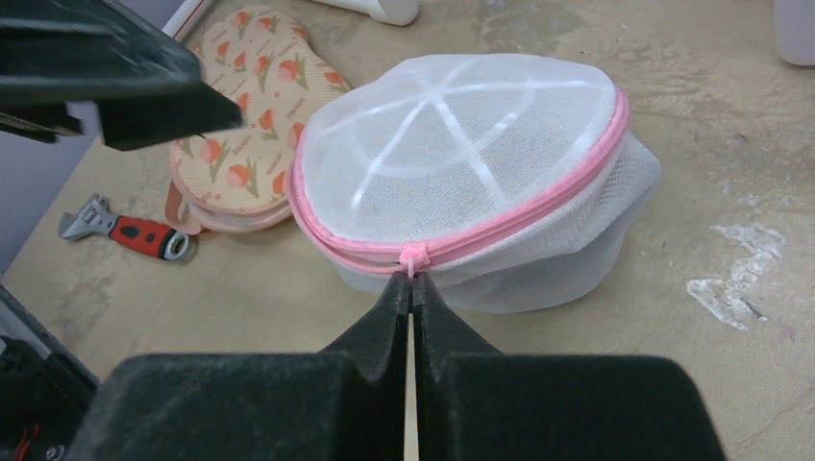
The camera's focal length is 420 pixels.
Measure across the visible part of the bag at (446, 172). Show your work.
True span ≈ 16.0 cm
Edge pixels: (299, 147), (642, 206)
Span in pixels = sqrt((642 - 299)^2 + (206 - 147)^2) = 348 px
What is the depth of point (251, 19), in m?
0.482
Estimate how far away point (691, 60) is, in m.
0.276
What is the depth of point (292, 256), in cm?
35.4
